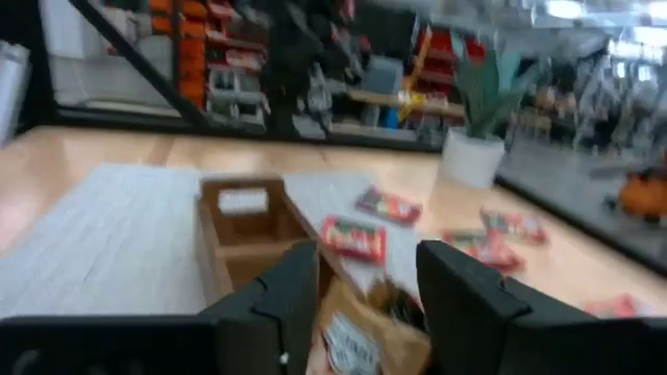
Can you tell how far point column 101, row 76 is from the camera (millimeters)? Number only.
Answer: 3422
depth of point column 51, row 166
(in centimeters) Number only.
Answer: 39.9
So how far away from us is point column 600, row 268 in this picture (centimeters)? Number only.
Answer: 37.9
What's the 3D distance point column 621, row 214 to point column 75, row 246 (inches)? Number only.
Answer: 160.7
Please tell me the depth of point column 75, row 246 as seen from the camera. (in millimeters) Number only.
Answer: 269
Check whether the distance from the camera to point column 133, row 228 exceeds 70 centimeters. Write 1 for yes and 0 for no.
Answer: 0
